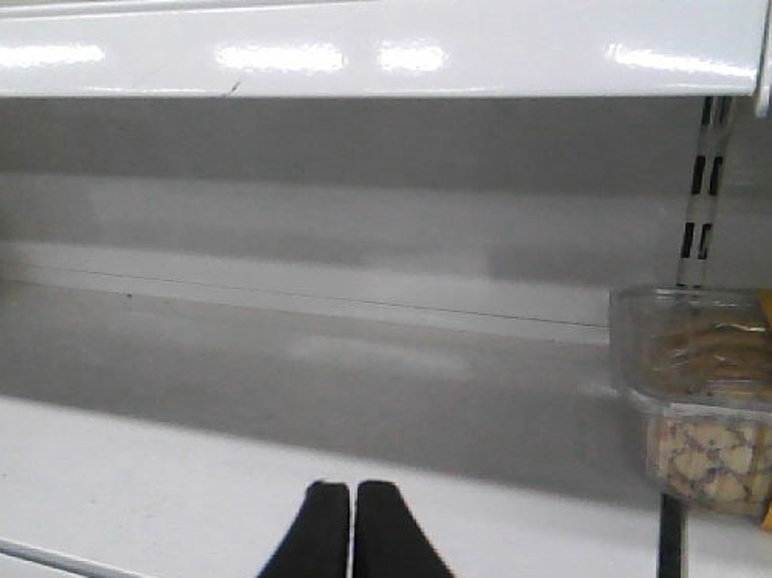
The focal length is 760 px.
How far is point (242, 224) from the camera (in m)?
0.719
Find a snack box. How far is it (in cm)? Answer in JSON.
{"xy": [727, 408], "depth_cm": 39.4}
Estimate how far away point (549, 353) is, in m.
0.631
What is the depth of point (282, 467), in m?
0.525
